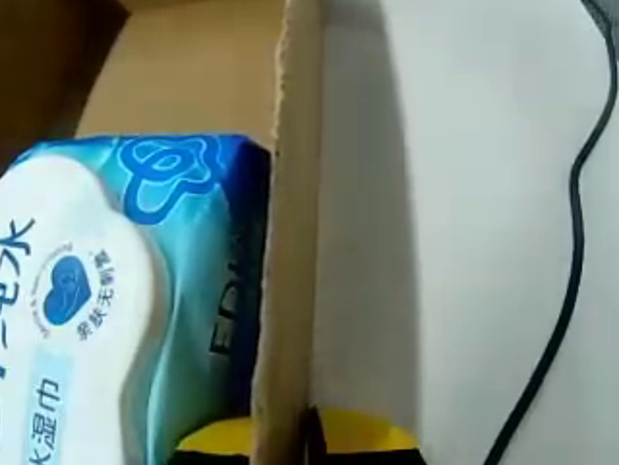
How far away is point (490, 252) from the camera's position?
5.32 inches

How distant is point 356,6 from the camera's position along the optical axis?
7.71 inches

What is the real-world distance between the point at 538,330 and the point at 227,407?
0.10 m

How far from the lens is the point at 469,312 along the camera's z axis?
0.13 metres

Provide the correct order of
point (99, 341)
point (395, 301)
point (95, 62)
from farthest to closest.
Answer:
point (95, 62) → point (395, 301) → point (99, 341)

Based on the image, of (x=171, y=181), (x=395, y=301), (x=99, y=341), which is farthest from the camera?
(x=395, y=301)

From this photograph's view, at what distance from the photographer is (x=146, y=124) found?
0.17m

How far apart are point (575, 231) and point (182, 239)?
0.14m

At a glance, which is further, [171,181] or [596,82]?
[596,82]

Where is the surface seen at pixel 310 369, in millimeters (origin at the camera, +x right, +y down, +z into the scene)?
(1, 43, 123)

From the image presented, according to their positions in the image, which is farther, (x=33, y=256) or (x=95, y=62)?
(x=95, y=62)

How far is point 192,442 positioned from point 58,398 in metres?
0.03

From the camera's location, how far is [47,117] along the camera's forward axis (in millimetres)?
176

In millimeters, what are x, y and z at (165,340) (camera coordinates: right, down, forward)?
(-30, 22, 79)

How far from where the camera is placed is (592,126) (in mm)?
152

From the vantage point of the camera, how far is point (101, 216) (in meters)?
0.09

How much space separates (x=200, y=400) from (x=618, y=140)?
0.20 m

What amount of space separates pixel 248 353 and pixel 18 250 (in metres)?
0.07

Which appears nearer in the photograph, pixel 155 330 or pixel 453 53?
pixel 155 330

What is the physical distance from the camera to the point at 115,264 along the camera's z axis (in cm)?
8.1

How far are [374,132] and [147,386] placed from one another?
0.413ft

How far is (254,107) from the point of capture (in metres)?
0.17

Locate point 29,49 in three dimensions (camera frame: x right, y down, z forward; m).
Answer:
(-0.141, -0.093, 0.156)
